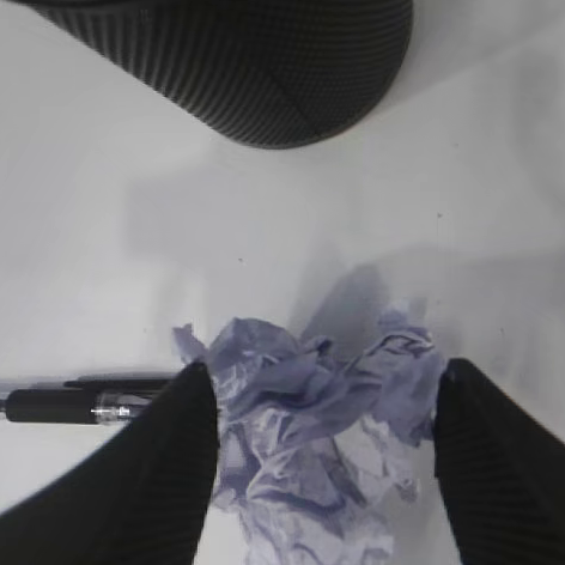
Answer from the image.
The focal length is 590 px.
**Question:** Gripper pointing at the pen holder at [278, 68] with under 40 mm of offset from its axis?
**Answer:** no

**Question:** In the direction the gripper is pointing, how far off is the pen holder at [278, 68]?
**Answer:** Around 27 mm to go.

